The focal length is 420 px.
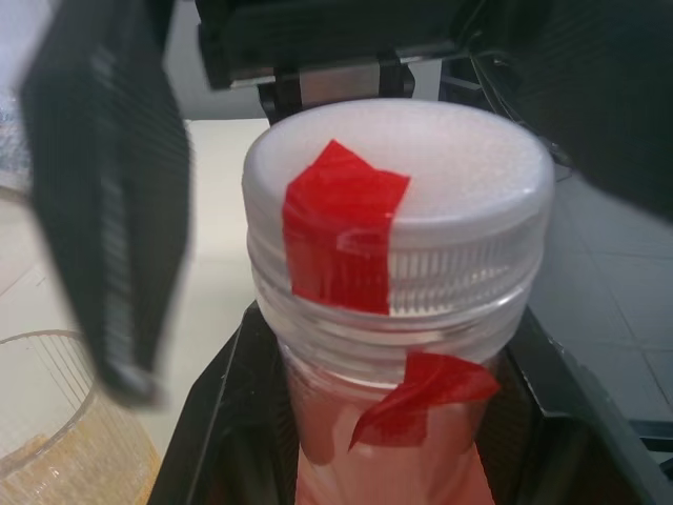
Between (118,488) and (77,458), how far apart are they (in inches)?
1.27

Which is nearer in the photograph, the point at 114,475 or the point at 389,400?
the point at 389,400

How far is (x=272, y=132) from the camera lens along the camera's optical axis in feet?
0.22

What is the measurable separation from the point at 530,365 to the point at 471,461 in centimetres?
2.2

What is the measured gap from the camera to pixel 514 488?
0.06 metres

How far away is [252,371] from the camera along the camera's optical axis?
0.06 meters

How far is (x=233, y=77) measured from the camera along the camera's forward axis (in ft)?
0.30

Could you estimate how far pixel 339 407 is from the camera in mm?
59

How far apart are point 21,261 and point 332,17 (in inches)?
15.84

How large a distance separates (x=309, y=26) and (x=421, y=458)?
82 mm

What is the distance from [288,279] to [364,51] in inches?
2.38

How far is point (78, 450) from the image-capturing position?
138mm

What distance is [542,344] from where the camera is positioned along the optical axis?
0.204ft

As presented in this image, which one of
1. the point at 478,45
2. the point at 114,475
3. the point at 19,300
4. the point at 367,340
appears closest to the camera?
the point at 367,340

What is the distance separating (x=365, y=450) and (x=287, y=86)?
78mm

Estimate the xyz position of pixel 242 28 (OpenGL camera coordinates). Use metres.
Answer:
(-0.018, 0.046, -0.083)

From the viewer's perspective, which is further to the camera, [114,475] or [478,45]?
[114,475]

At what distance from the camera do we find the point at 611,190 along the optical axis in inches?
2.57

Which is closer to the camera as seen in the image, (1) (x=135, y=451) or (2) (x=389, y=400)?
(2) (x=389, y=400)

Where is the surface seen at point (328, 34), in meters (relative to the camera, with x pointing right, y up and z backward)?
(-0.001, 0.046, -0.085)

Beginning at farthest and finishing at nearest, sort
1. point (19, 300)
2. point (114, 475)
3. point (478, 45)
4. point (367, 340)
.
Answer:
1. point (19, 300)
2. point (114, 475)
3. point (478, 45)
4. point (367, 340)

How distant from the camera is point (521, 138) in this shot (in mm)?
61

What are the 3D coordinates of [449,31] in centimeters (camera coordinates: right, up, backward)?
(2.5, 4.7, -8.6)
